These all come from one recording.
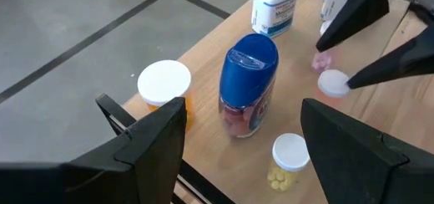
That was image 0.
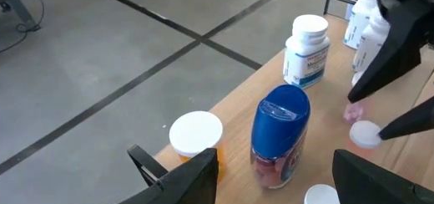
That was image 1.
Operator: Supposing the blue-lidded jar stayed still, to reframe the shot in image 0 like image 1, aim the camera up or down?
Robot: Up
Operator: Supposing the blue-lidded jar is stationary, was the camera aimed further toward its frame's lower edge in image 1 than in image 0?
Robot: No
